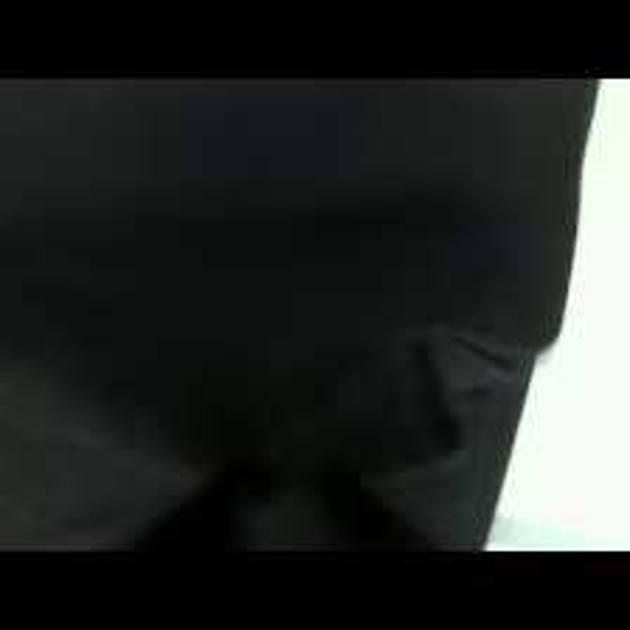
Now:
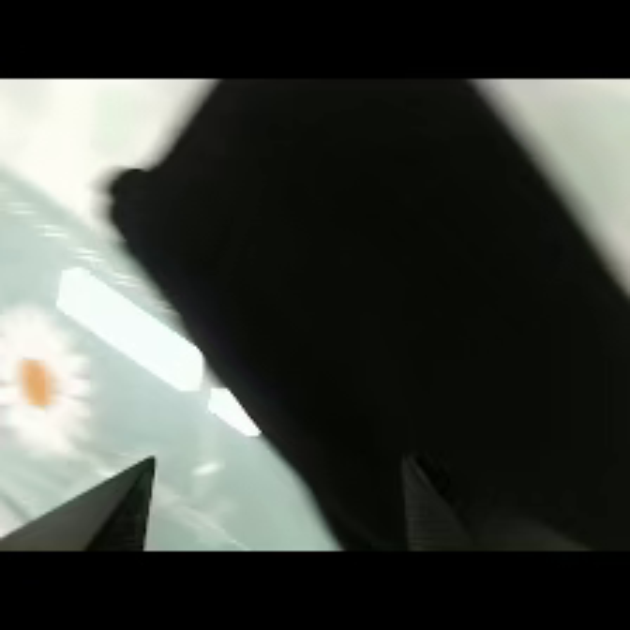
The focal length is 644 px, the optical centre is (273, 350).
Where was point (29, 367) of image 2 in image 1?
out of view
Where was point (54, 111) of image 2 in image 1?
out of view
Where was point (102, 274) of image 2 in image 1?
out of view
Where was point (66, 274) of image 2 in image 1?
out of view
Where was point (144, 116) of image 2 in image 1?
out of view
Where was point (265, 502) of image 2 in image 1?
out of view
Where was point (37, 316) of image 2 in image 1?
out of view
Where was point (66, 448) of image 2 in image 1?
out of view
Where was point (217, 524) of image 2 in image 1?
out of view
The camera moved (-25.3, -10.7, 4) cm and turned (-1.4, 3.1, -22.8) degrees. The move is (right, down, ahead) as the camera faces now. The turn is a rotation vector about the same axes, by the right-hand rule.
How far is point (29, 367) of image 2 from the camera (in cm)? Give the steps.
In image 1: out of view, so can't triangulate
Estimated depth ≈ 49.3 cm
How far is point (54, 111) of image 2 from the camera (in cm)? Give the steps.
In image 1: out of view, so can't triangulate
Estimated depth ≈ 39.5 cm
